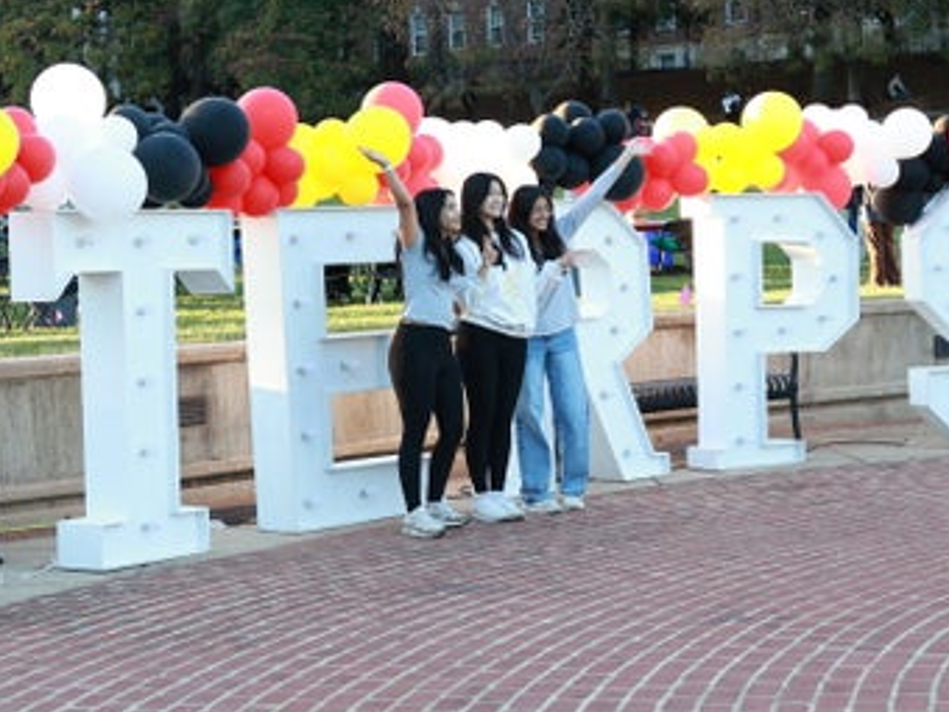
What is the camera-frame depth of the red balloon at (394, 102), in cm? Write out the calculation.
Edge pixels: (367, 93), (423, 117)
True span across the view ≈ 36.3 cm
Span in pixels = √((423 - 367)² + (117 - 93)²) = 61 px
Focal length ≈ 2090 px
Distance from the camera = focal length · true span / span in pixels = 2090 · 36.3 / 61 = 1243.7 cm
